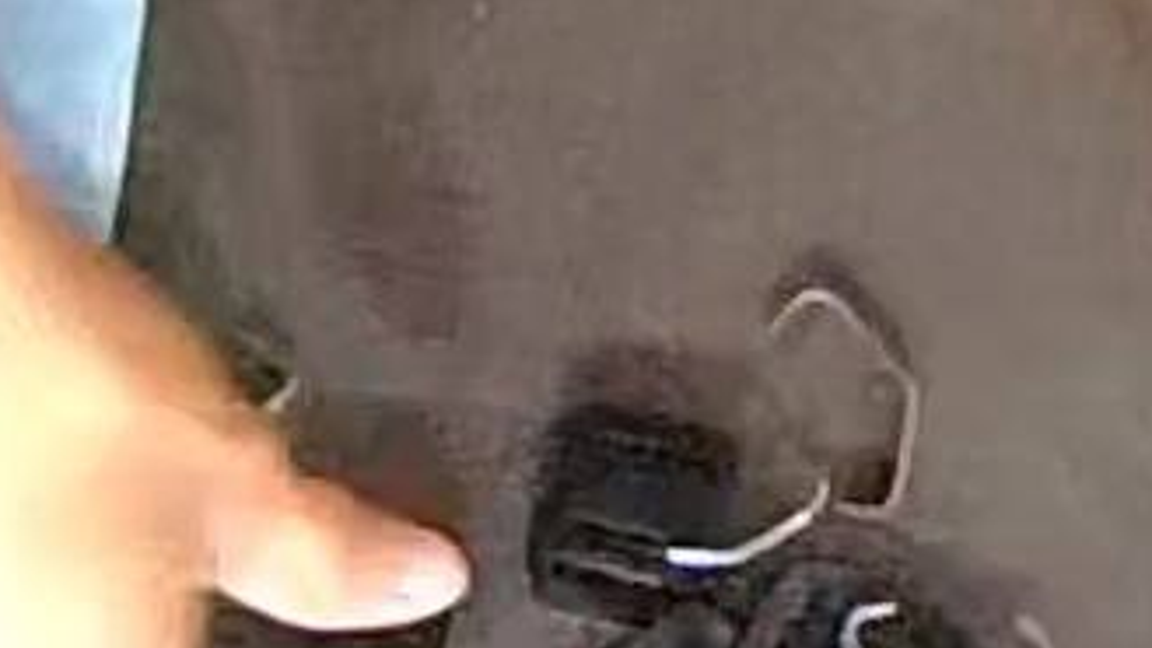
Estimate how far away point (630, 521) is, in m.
0.396
